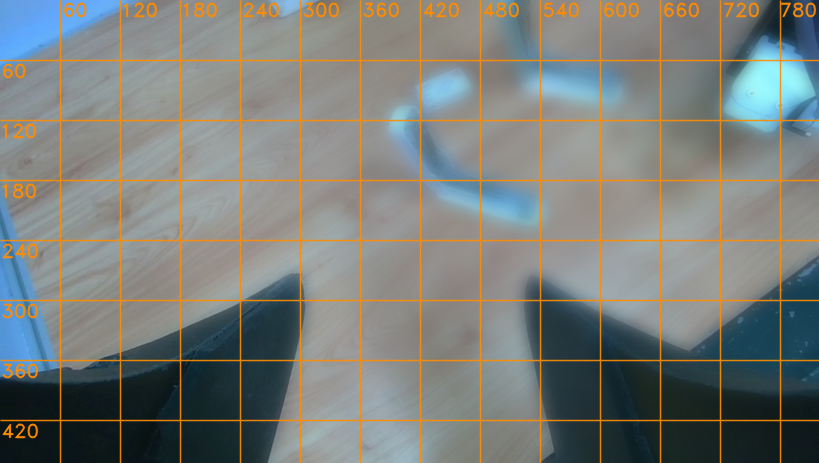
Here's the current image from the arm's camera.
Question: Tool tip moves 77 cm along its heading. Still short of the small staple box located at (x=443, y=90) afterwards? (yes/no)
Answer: no

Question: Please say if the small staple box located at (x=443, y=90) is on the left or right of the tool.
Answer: right

